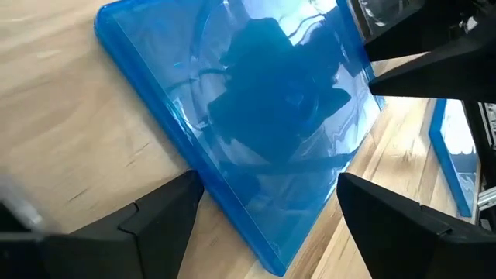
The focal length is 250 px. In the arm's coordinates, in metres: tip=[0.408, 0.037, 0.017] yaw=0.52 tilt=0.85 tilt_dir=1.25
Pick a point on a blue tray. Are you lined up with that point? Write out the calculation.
Blue tray: at (246, 70)
Spot straight below the gripper: (260, 185)
Error right in the image ~ -0.010 m
Error up in the image ~ 0.053 m
Image right, in the arm's axes = (cos(yaw), sin(yaw)) = (cos(0.52), sin(0.52)) = (0.868, 0.497)
Image up, in the arm's axes = (-sin(yaw), cos(yaw)) = (-0.497, 0.868)
Move = error right * image right + error up * image up = -0.010 * (0.868, 0.497) + 0.053 * (-0.497, 0.868) = (-0.035, 0.041) m
New position = tip + move = (0.408, 0.037) + (-0.035, 0.041) = (0.373, 0.078) m
Distance to move = sqrt((-0.035)**2 + 0.041**2) = 0.054 m
Lined up (within 0.02 m)? 0.054 >= 0.02, so no
